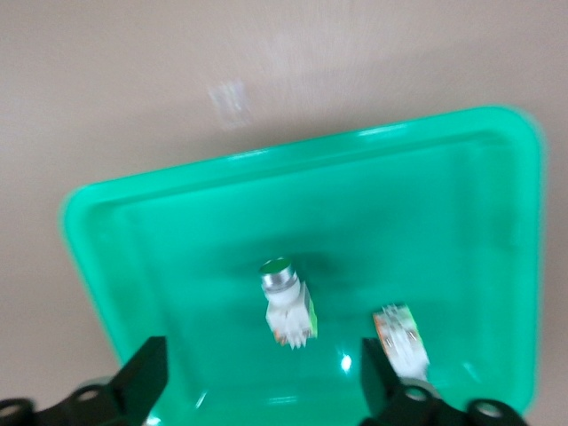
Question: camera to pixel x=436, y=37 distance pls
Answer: 218 mm.

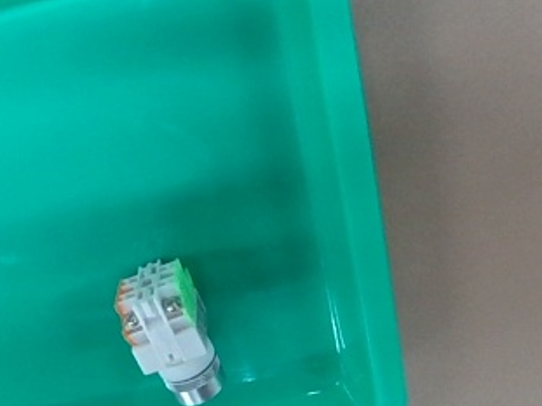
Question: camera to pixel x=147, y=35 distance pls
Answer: 274 mm.

